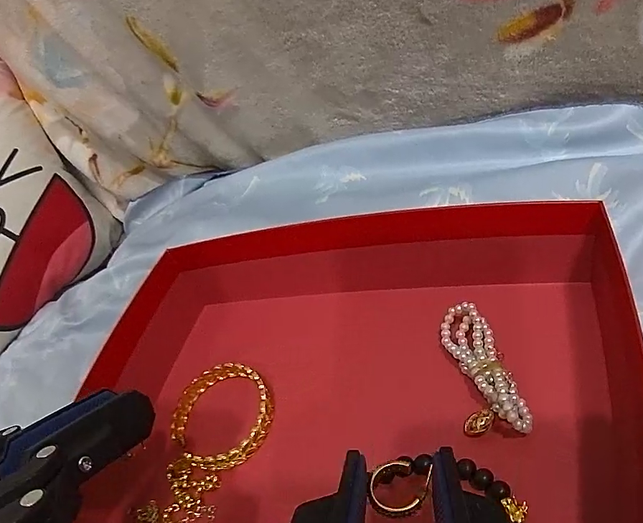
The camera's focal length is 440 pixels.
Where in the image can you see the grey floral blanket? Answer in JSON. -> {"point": [399, 3]}
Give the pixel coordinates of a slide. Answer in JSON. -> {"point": null}
